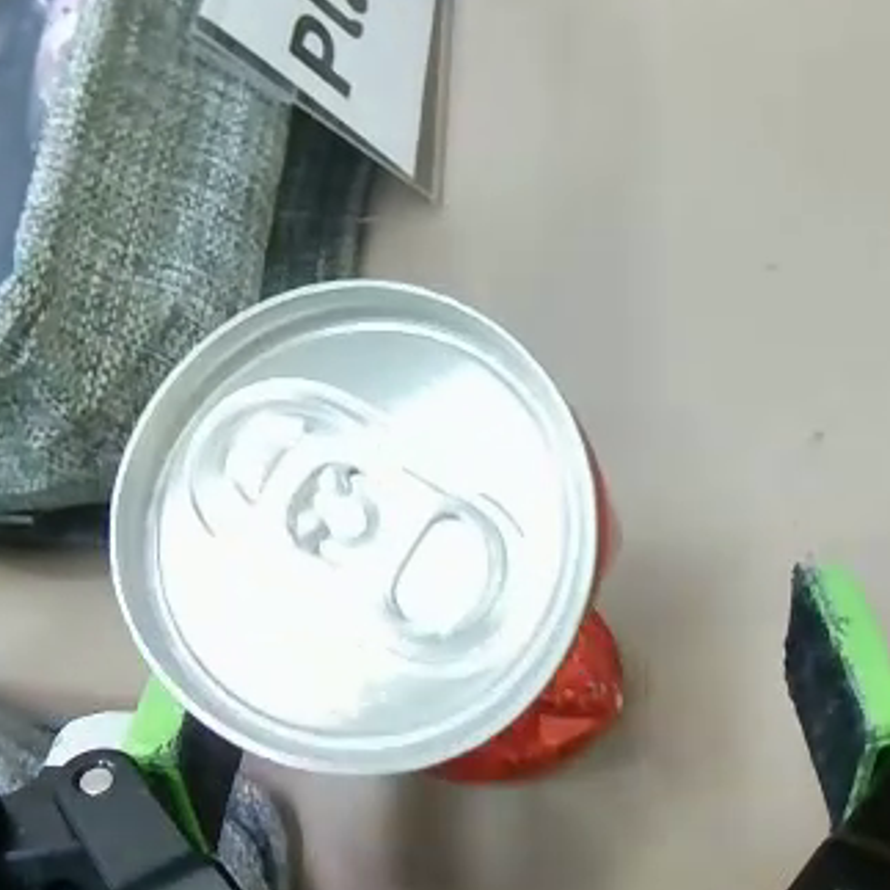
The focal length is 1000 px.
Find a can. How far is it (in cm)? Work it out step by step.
Pixel: (365, 516)
Endpoints: (185, 706), (532, 359)
Size in the image = sqrt((532 - 185)**2 + (706 - 359)**2) = 491 px
Real size ~ 5.1 cm
Distance = focal length * real size / size in the image = 1000 * 5.1 / 491 = 10.4 cm
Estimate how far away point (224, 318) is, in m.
0.204
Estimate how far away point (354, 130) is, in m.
0.240
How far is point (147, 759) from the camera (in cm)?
9.7
